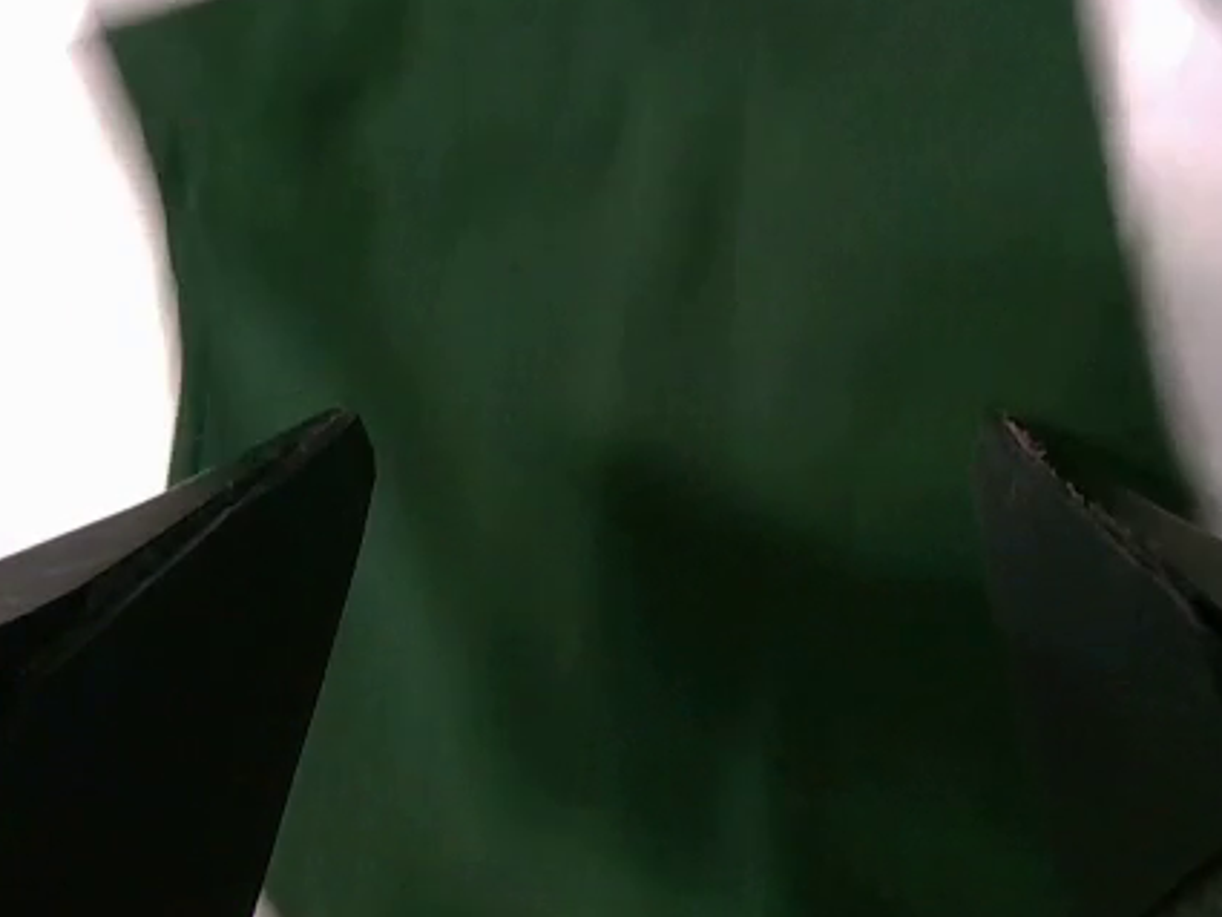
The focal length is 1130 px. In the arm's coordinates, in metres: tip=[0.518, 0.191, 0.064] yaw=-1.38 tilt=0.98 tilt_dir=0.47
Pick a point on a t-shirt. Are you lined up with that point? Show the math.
T-shirt: at (662, 173)
Where the gripper would land if lowered vertically: (765, 429)
Offset right in the picture ≈ -0.018 m
Offset up in the picture ≈ 0.043 m
Picture right, in the arm's axes = (cos(yaw), sin(yaw)) = (cos(-1.38), sin(-1.38)) = (0.190, -0.982)
Picture up, in the arm's axes = (-sin(yaw), cos(yaw)) = (0.982, 0.190)
Move = offset right × picture right + offset up × picture up = -0.018 × (0.190, -0.982) + 0.043 × (0.982, 0.190) = (0.039, 0.026) m
New position = tip + move = (0.518, 0.191) + (0.039, 0.026) = (0.557, 0.217) m
Distance to move = √(0.039² + 0.026²) = 0.047 m
Lined up (within 0.02 m)? 0.047 ≥ 0.02, so no
